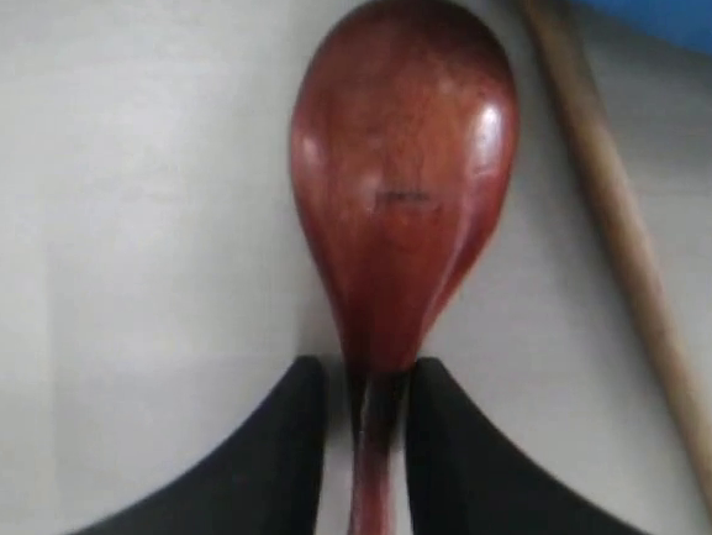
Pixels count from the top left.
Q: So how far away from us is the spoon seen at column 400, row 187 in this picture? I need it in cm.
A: Maybe 9.2 centimetres.
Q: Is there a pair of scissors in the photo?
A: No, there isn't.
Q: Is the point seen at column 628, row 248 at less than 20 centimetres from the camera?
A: Yes.
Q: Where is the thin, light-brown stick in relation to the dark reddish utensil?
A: The stick is to the right of the reddish utensil.
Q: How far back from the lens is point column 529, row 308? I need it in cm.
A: I'd say 11.3 centimetres.
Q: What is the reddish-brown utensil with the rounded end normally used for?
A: Eating or serving food.
